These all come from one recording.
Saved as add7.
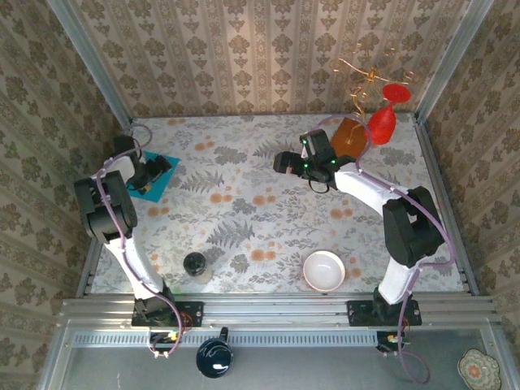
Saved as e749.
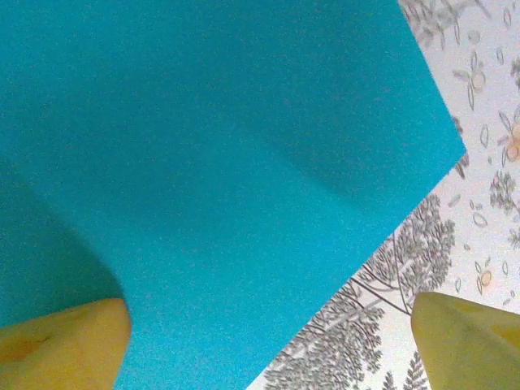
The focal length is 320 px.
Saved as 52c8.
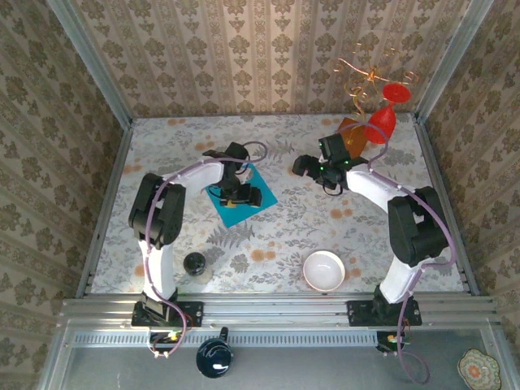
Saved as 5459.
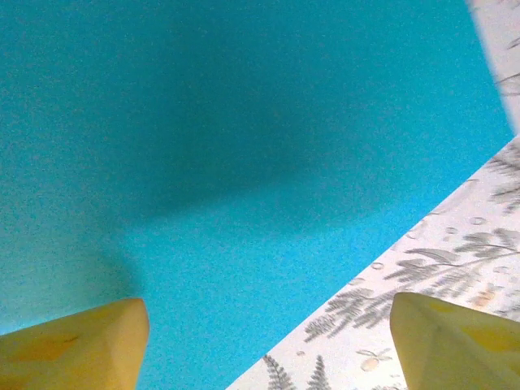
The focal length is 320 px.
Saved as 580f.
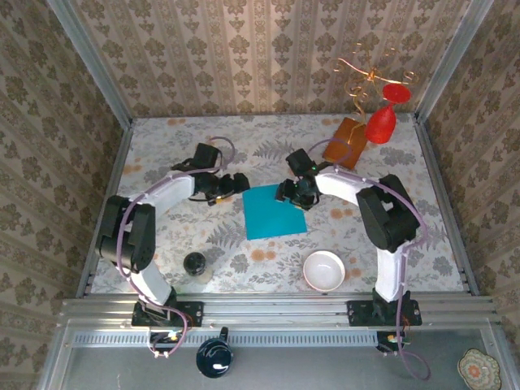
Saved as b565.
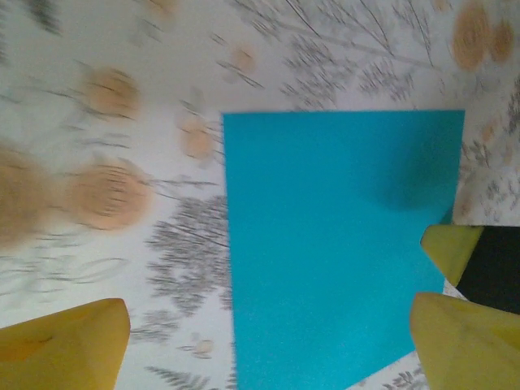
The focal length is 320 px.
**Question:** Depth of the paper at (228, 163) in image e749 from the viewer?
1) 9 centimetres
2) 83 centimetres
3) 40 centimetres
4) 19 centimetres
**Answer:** 1) 9 centimetres

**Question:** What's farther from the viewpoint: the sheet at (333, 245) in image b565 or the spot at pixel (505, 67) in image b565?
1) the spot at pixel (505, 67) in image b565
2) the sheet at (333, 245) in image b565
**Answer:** 1) the spot at pixel (505, 67) in image b565

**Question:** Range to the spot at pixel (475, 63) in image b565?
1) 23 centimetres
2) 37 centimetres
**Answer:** 1) 23 centimetres

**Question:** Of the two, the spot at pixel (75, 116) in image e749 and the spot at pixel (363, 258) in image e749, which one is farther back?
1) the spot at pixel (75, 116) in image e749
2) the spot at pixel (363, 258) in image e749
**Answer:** 2) the spot at pixel (363, 258) in image e749

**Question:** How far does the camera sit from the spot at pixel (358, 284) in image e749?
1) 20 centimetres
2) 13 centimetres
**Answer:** 2) 13 centimetres

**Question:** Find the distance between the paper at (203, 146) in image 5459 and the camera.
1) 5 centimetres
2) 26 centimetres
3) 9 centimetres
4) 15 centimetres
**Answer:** 3) 9 centimetres

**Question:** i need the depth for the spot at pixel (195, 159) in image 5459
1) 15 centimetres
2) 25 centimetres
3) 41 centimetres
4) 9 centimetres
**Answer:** 4) 9 centimetres

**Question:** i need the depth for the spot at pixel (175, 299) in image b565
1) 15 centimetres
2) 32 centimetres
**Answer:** 1) 15 centimetres

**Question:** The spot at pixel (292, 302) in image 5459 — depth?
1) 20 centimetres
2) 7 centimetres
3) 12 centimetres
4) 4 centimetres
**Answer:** 3) 12 centimetres

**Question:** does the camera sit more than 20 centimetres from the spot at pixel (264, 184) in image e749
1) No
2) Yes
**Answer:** 1) No

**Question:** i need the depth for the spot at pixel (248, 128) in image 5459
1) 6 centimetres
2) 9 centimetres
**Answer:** 2) 9 centimetres

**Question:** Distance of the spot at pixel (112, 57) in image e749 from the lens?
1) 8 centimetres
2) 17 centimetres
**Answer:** 1) 8 centimetres

